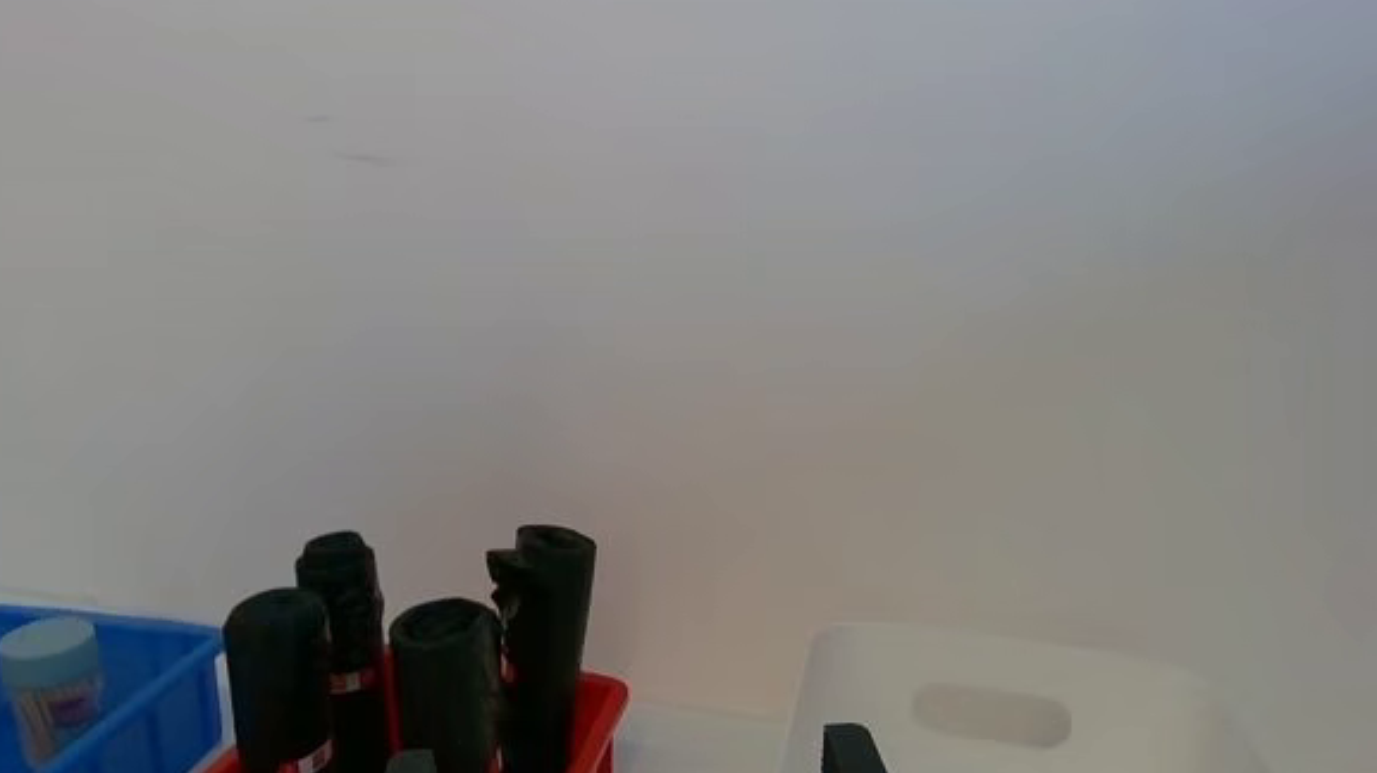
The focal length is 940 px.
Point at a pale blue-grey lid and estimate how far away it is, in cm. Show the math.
Pixel: (48, 652)
Edge pixels: (40, 622), (54, 684)
Apparent size = √((54 - 40)² + (684 - 622)²) = 64 px
Actual size ≈ 3.8 cm
Distance = focal length × actual size / apparent size = 940 × 3.8 / 64 = 55.8 cm
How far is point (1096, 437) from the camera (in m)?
0.490
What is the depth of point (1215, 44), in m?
0.421
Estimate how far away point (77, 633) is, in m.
0.532
